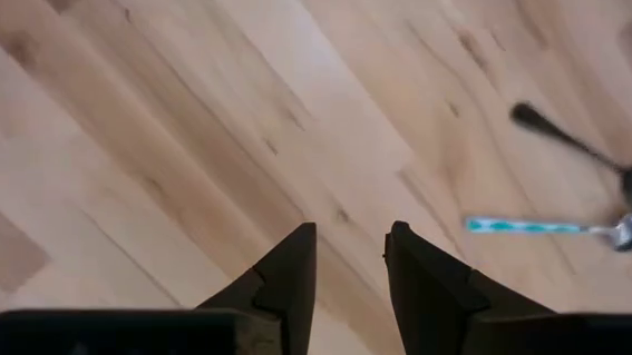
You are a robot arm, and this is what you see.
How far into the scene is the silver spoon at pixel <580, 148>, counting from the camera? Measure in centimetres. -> About 29.2 centimetres.
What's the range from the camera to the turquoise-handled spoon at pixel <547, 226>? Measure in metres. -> About 0.302 metres.
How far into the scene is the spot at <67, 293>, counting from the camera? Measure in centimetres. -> About 27.3 centimetres.
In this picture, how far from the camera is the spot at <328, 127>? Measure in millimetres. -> About 269 millimetres.
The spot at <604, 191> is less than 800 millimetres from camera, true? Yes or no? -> Yes.
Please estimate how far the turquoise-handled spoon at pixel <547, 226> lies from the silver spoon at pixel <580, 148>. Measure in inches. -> About 2.7 inches.
